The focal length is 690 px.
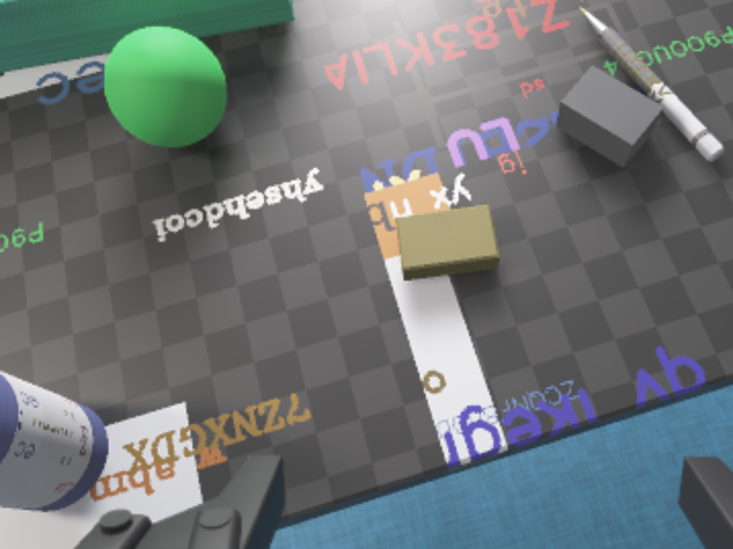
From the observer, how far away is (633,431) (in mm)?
1113

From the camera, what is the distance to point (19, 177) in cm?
40.6

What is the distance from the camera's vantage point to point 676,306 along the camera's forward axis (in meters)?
0.325

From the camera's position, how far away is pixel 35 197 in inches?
15.70

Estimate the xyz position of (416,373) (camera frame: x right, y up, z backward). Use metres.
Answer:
(0.025, -0.049, -0.330)

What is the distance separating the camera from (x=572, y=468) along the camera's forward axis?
1104 mm

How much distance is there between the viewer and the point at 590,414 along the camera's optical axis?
1.018 feet

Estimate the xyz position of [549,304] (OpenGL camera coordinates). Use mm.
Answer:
(92, -15, -334)

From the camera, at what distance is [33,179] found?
15.90 inches

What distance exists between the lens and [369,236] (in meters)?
0.362
